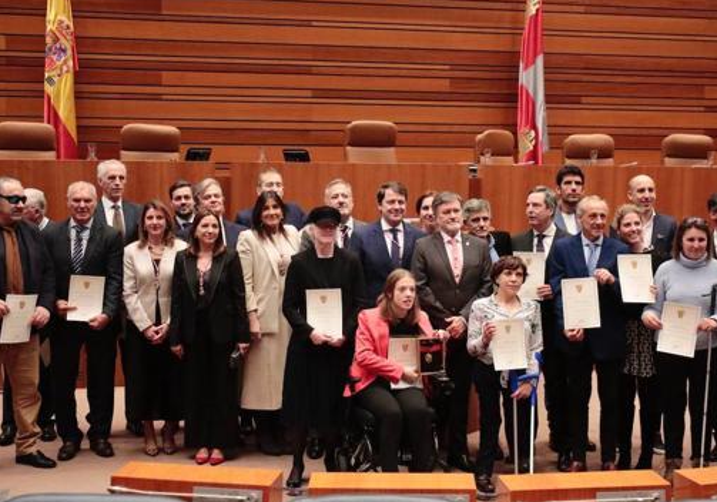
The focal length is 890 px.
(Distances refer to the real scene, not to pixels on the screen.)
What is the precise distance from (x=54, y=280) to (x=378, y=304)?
1.88 m

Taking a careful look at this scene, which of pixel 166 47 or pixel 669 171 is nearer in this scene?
pixel 669 171

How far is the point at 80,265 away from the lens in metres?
5.18

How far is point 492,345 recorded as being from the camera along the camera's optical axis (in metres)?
4.22

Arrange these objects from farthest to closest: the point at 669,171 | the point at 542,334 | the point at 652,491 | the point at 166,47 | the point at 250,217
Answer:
the point at 166,47, the point at 669,171, the point at 250,217, the point at 542,334, the point at 652,491

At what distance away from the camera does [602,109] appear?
9.36 m

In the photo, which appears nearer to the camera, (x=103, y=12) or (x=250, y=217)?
(x=250, y=217)

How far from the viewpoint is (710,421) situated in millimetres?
4727

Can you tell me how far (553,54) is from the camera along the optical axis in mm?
9213

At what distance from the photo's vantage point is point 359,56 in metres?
9.00

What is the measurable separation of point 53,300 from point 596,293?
115 inches

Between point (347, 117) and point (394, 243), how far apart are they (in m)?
4.04

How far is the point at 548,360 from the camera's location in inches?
191

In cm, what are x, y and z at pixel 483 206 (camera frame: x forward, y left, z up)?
(504, -71, 25)

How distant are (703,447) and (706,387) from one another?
56 centimetres

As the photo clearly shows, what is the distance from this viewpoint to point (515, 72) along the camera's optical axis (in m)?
9.23

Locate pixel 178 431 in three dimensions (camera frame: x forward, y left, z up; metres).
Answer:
(5.75, 1.15, -1.15)

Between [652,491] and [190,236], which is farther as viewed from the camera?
[190,236]

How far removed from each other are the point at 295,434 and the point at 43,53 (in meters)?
5.48

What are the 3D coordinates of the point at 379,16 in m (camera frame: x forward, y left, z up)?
(8.97, -0.22, 2.34)

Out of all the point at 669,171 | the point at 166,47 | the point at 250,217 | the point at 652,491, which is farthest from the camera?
the point at 166,47

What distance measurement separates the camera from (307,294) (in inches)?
180

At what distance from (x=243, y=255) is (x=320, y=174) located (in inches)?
69.2
